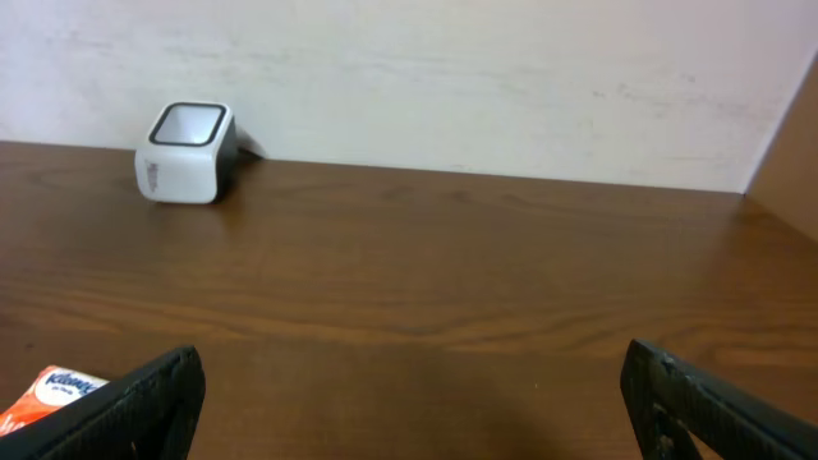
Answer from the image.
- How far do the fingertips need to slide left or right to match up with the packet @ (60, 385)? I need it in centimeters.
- left 19.6 cm
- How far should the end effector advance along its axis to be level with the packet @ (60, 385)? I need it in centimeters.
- 10.2 cm
